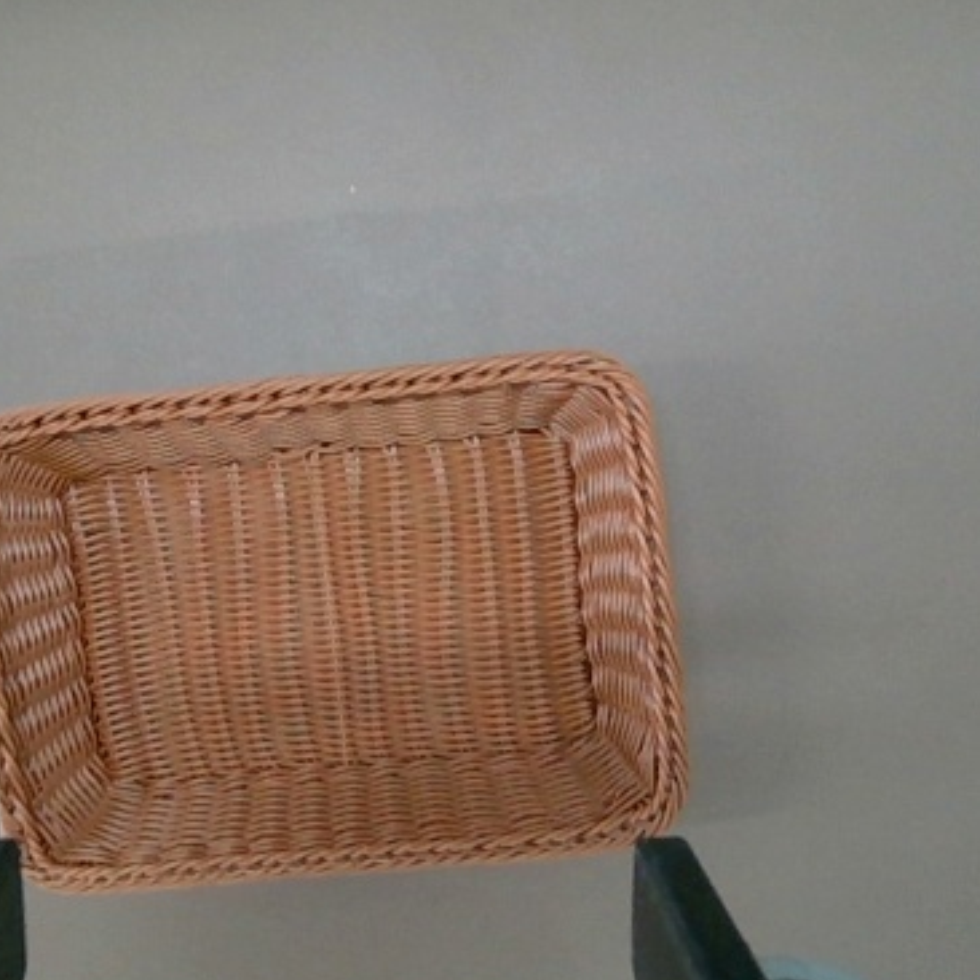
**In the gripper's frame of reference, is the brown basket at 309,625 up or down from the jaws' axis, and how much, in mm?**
Down: 54 mm.

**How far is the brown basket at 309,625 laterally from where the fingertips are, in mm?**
Left: 37 mm.

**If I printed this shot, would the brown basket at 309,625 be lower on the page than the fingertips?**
No.

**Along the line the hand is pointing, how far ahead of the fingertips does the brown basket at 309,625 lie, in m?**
0.382 m.

